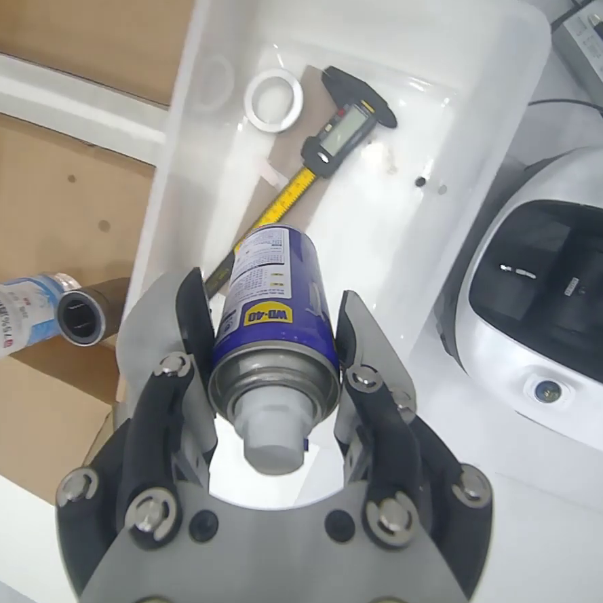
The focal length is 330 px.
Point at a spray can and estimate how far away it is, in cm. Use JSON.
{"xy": [273, 382], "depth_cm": 10.0}
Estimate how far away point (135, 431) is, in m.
0.078
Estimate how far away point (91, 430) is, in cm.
32.3
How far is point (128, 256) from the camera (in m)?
0.334
